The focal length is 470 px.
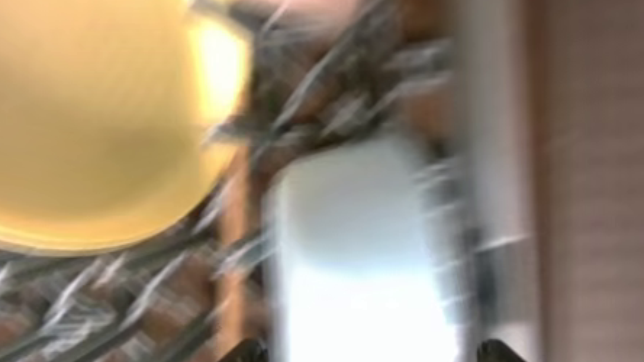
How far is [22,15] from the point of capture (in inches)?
6.72

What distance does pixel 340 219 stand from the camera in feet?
0.506

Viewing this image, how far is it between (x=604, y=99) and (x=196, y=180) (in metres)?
0.215

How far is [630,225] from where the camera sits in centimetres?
24.4

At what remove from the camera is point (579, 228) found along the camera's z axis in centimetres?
24.9

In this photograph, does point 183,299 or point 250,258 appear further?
point 183,299

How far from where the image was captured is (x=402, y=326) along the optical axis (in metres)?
0.142

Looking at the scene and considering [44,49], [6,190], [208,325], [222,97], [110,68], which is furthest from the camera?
[208,325]

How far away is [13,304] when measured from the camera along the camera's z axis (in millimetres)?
301

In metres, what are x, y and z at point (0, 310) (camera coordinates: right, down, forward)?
(-0.193, 0.079, 0.298)

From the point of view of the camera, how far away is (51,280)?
29.5cm

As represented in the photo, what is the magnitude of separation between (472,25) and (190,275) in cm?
21.3

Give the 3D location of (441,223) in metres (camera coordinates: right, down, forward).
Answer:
(0.039, 0.014, 0.149)

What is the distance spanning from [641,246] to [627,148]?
2.19 inches

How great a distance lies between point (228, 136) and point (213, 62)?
38 mm

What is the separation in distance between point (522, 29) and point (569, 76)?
3.6cm

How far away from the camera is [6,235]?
0.146 metres

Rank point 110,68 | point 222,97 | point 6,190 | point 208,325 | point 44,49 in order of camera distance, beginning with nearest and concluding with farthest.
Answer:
point 6,190 → point 44,49 → point 110,68 → point 222,97 → point 208,325

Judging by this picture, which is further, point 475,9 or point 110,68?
point 475,9

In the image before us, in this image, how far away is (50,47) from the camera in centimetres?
17.8

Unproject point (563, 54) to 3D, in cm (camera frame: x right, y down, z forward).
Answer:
(13.1, -6.9, 24.6)

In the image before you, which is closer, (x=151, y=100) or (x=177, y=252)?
(x=151, y=100)
